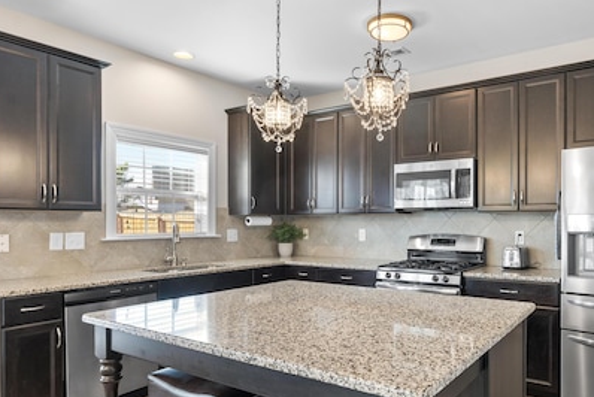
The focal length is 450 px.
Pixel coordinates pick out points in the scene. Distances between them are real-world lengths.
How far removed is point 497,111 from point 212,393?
2.97 metres

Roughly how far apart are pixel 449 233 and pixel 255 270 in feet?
5.98

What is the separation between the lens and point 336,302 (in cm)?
214

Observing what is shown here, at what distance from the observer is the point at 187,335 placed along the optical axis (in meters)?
1.60

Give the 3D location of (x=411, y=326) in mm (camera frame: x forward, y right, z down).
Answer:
(1617, 425, 475)

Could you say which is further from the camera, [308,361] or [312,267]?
[312,267]

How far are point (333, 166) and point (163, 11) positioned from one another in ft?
6.64

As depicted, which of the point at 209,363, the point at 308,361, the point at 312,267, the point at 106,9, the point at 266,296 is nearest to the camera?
the point at 308,361

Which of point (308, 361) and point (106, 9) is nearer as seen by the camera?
point (308, 361)

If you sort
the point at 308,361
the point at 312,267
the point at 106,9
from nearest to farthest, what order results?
the point at 308,361 → the point at 106,9 → the point at 312,267

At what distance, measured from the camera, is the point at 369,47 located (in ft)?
12.1

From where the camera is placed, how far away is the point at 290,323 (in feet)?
5.69

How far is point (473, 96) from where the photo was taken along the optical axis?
362 centimetres

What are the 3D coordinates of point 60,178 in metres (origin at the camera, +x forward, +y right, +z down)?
(3.36, -1.56, -0.12)

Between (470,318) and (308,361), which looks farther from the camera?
(470,318)

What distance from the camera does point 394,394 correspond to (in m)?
1.03

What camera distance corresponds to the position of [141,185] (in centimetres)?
416

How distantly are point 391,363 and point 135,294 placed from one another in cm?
255

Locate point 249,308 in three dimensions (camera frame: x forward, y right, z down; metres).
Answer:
(2.04, -0.20, 0.49)

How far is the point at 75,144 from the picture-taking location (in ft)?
11.3

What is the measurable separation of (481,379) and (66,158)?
3.05m

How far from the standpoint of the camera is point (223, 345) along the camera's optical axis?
4.79 feet

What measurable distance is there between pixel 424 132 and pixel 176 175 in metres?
2.30
